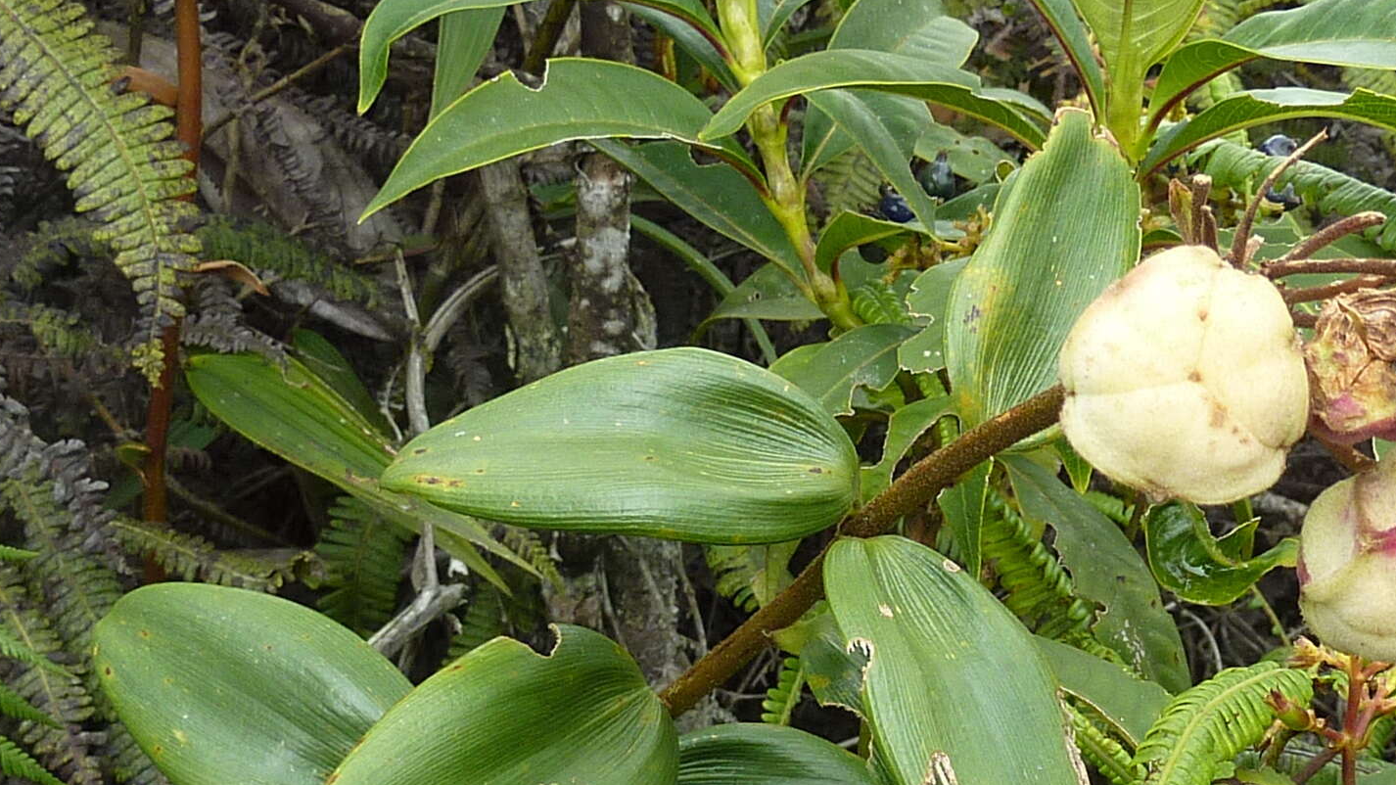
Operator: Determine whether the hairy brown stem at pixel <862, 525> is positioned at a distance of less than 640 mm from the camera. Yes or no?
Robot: Yes
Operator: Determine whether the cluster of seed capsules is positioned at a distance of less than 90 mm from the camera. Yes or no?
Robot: No
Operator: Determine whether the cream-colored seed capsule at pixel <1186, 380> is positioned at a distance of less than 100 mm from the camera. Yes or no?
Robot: No
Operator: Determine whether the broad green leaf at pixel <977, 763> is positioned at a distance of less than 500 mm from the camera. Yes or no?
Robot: Yes
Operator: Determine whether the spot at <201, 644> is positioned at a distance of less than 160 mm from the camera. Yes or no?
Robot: No
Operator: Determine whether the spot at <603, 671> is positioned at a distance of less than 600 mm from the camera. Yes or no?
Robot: Yes
